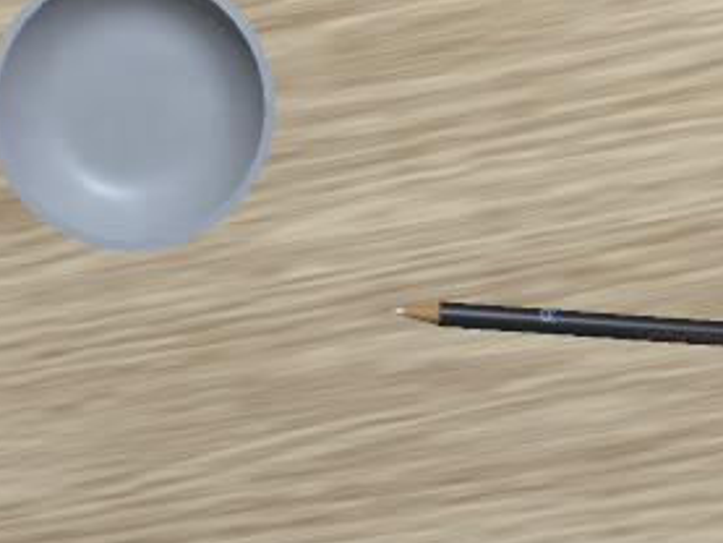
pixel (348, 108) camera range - 40.3 centimetres.
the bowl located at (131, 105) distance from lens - 39.3 centimetres.
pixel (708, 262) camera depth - 42.3 centimetres.
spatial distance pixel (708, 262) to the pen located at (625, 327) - 3.2 centimetres.
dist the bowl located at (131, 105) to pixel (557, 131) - 12.3 centimetres.
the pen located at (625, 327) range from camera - 41.7 centimetres.
